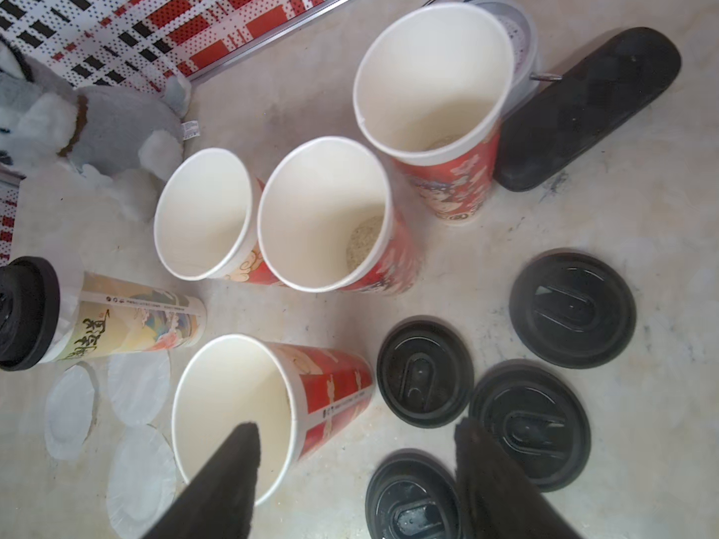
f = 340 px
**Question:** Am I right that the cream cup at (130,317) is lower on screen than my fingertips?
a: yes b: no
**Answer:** b

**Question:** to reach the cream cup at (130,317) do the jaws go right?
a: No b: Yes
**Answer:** a

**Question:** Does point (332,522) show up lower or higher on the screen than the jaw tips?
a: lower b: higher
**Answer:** a

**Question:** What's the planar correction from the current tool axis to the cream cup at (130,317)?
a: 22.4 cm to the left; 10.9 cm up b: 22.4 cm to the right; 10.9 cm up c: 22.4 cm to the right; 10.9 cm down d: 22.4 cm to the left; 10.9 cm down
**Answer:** d

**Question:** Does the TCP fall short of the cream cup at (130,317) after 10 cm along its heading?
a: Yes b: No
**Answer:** a

